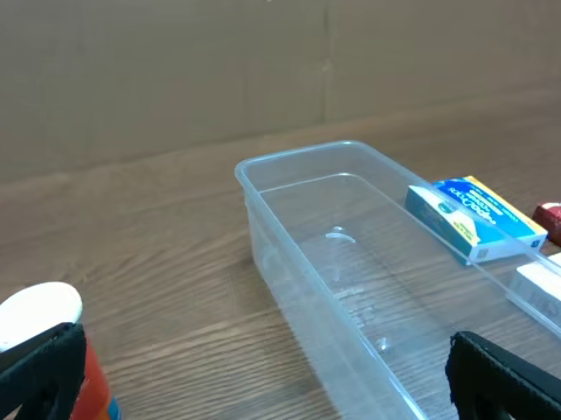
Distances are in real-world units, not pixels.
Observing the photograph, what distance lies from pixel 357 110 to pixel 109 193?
453mm

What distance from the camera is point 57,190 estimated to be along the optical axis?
0.501 meters

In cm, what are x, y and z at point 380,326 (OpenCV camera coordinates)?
(8.0, 9.3, 30.6)

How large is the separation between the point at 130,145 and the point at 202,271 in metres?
0.304

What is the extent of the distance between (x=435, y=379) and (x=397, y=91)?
57.8 centimetres

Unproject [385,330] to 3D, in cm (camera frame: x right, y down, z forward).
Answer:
(8.3, 9.6, 30.3)

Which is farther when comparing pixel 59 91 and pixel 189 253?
pixel 59 91

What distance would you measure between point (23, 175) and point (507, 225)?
0.613 metres

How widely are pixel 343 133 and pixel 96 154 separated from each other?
15.52 inches

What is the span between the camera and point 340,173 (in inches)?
14.84

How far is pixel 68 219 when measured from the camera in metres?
0.441

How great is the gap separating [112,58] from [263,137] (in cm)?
25.4

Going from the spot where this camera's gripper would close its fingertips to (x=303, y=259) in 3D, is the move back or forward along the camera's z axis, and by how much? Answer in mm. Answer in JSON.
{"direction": "forward", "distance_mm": 134}

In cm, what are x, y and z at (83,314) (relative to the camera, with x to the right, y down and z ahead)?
(-17.0, 9.0, 31.9)

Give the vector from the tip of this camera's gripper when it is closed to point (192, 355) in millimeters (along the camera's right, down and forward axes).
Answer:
(-63, 77, 191)

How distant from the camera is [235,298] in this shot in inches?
13.16

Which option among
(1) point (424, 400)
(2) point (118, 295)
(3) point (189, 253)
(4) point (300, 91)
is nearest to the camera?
(1) point (424, 400)

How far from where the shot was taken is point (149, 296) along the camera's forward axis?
33.6 centimetres

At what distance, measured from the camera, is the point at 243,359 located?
282 millimetres

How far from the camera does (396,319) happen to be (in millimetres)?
313

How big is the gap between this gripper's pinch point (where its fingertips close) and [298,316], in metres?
0.201

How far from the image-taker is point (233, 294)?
338 millimetres

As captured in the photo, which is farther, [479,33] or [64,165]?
[479,33]

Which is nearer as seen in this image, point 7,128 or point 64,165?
point 7,128

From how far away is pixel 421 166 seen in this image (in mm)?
541

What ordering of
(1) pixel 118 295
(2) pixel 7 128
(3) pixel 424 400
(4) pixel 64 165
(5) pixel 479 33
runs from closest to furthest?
(3) pixel 424 400 < (1) pixel 118 295 < (2) pixel 7 128 < (4) pixel 64 165 < (5) pixel 479 33

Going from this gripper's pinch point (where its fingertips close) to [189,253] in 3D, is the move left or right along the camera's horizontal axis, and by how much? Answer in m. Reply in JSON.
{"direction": "left", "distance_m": 0.088}
